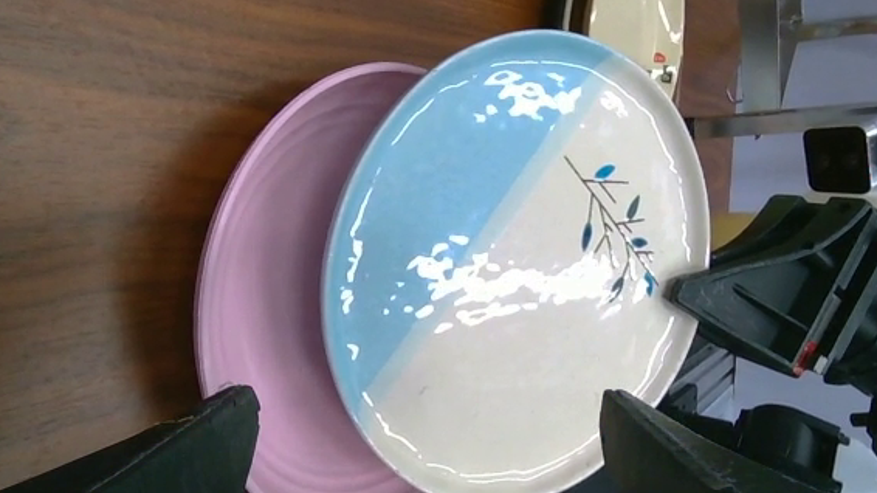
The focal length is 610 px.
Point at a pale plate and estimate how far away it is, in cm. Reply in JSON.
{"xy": [521, 210], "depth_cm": 26.5}
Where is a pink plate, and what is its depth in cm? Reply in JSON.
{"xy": [318, 478], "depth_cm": 24.8}
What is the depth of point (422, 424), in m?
0.250
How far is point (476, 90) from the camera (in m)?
0.240
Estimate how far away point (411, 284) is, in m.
0.241
